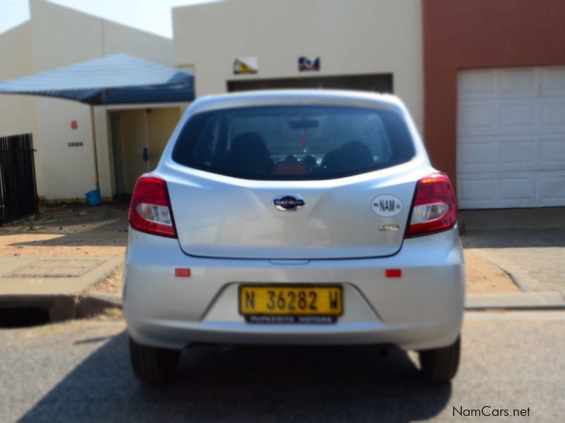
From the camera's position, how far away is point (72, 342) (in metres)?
4.84

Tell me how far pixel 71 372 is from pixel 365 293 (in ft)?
6.56

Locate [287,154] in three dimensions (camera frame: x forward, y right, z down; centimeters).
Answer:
(421, 3, -34)

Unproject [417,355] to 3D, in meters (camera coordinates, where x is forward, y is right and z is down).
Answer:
(4.40, 0.85, 0.91)

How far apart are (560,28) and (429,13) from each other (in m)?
2.04

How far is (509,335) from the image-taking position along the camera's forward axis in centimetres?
482

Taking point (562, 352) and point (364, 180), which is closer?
point (364, 180)

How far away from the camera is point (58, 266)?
660cm

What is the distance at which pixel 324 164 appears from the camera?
3582mm

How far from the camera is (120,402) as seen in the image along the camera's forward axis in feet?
12.0

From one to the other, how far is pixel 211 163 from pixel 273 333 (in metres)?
0.94

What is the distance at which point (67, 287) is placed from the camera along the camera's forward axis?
5723 millimetres

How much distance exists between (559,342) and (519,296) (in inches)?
40.0

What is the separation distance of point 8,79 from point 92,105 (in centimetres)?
253

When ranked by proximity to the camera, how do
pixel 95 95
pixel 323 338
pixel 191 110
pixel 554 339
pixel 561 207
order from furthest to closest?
pixel 95 95 > pixel 561 207 > pixel 554 339 > pixel 191 110 > pixel 323 338

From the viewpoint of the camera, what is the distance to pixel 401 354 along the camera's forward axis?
4465 mm

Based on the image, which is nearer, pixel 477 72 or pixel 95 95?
pixel 477 72

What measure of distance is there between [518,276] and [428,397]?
2.90 m

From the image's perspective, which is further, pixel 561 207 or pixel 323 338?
pixel 561 207

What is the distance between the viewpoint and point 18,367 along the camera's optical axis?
14.1 ft

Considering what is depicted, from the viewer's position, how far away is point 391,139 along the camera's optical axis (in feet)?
12.1

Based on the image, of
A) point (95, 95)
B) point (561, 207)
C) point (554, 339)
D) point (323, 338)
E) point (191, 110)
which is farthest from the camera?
point (95, 95)

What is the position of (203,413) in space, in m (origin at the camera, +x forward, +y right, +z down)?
(3.50, -0.40, 1.01)
